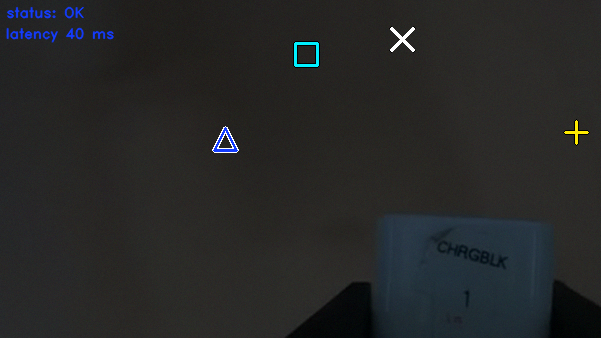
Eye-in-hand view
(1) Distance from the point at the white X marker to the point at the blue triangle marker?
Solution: 9 centimeters.
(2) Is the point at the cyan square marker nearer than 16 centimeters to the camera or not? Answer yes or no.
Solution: No.
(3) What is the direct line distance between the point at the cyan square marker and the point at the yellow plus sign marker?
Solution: 12 centimeters.
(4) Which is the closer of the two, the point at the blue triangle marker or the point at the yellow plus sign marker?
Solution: The point at the yellow plus sign marker.
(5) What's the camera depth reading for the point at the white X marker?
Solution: 22 centimeters.
